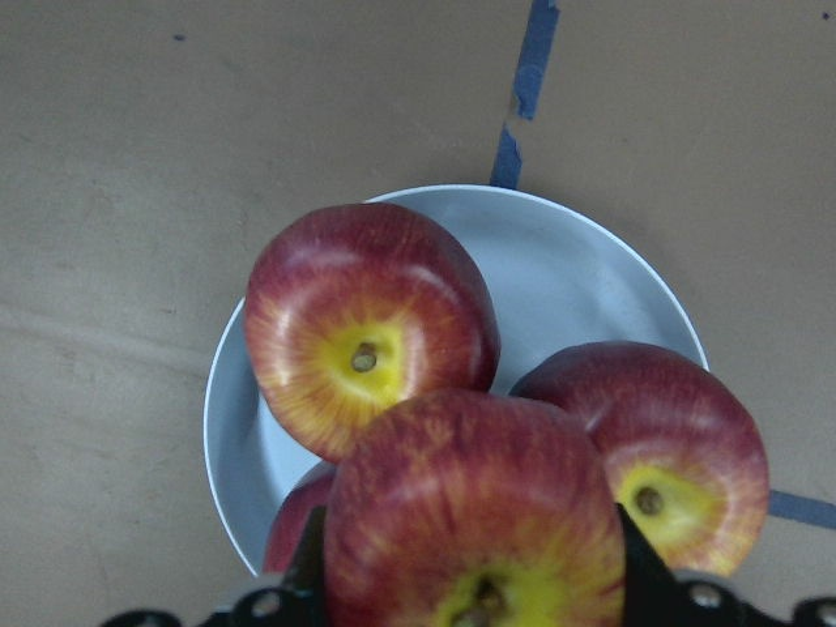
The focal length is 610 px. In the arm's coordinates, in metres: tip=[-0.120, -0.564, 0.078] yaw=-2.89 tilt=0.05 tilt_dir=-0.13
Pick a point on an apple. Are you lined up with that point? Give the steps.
Apple: at (472, 516)
Where the gripper would land: (462, 448)
Gap right in the image: about 0.000 m
Gap up in the image: about 0.025 m, after correcting for the viewing angle (in raw pixels, the point is below the landing spot)
Image right, in the arm's axes = (cos(yaw), sin(yaw)) = (cos(-2.89), sin(-2.89)) = (-0.969, -0.249)
Image up, in the arm's axes = (-sin(yaw), cos(yaw)) = (0.249, -0.969)
Move = gap right * image right + gap up * image up = 0.000 * (-0.969, -0.249) + 0.025 * (0.249, -0.969) = (0.006, -0.024) m
Target = tip + move = (-0.120, -0.564) + (0.006, -0.024) = (-0.114, -0.588) m
Length of the move = sqrt(0.006^2 + (-0.024)^2) = 0.025 m
Lined up (within 0.02 m)? 0.025 >= 0.02, so no
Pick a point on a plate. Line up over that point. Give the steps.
Plate: at (567, 284)
Where the gripper would land: (462, 448)
Gap right in the image: about 0.038 m
Gap up in the image: about 0.064 m
Image right, in the arm's axes = (cos(yaw), sin(yaw)) = (cos(-2.89), sin(-2.89)) = (-0.969, -0.249)
Image up, in the arm's axes = (-sin(yaw), cos(yaw)) = (0.249, -0.969)
Move = gap right * image right + gap up * image up = 0.038 * (-0.969, -0.249) + 0.064 * (0.249, -0.969) = (-0.021, -0.071) m
Target = tip + move = (-0.120, -0.564) + (-0.021, -0.071) = (-0.141, -0.635) m
Length of the move = sqrt((-0.021)^2 + (-0.071)^2) = 0.074 m
Lined up before moving (within 0.02 m)? 0.074 >= 0.02, so no
